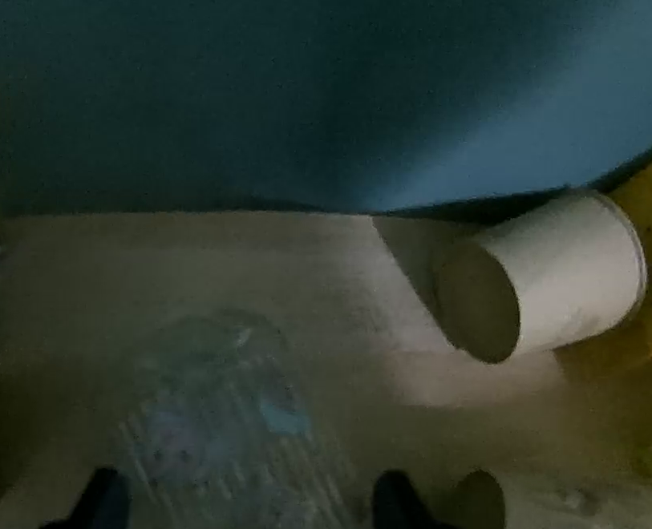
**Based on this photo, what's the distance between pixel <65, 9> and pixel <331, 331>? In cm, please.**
Around 14.6 centimeters.

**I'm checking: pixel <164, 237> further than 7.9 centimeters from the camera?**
Yes

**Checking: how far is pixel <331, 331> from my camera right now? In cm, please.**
About 18.7 centimeters from the camera.

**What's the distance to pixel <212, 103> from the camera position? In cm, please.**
I'd say 16.3 centimeters.

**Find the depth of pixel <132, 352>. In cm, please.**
The camera is 15.5 centimeters from pixel <132, 352>.

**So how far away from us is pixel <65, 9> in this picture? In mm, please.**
Somewhere near 118 millimeters.

